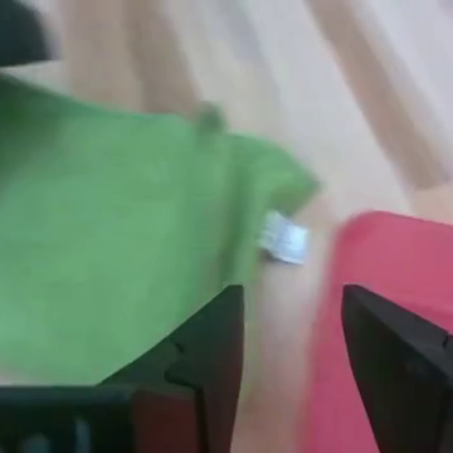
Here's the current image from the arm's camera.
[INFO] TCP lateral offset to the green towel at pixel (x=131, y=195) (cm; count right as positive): -7.8
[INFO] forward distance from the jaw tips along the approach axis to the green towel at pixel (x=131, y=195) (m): 0.121
